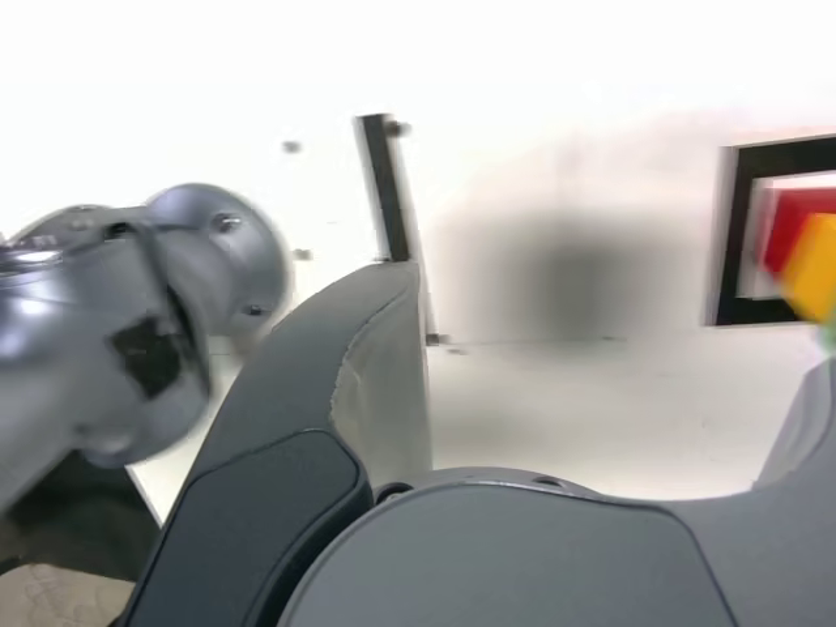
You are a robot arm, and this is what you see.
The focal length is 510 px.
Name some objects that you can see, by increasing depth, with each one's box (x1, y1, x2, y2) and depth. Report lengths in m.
- black square frame: [709, 136, 836, 327]; 0.259 m
- red block: [763, 188, 836, 276]; 0.260 m

